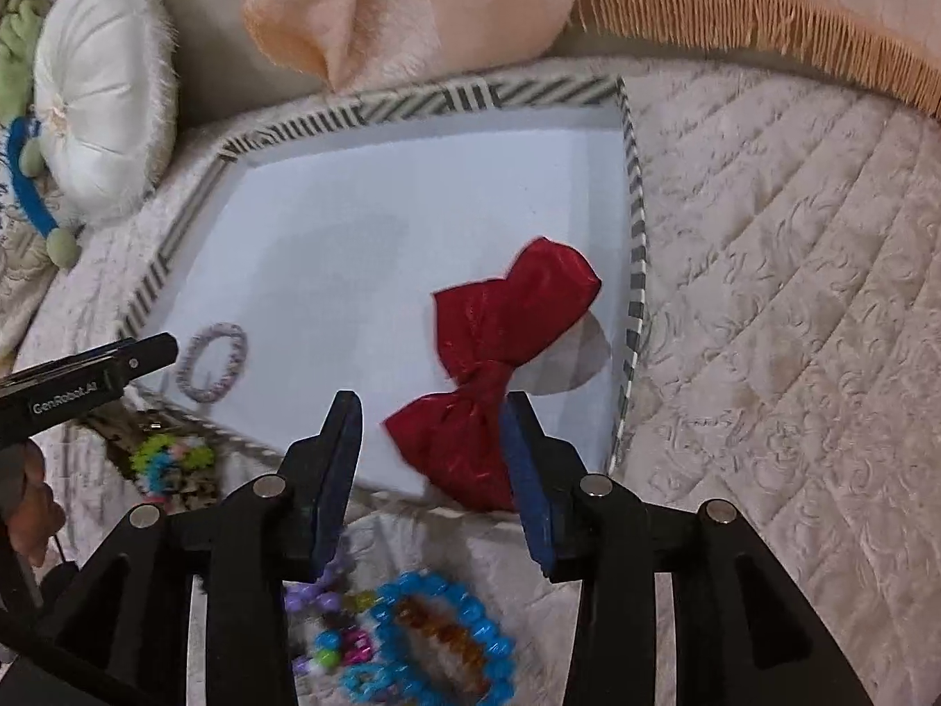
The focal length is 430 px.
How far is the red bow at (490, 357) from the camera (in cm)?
16.6
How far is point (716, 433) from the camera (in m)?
0.133
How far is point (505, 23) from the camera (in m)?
0.266
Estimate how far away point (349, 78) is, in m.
0.373
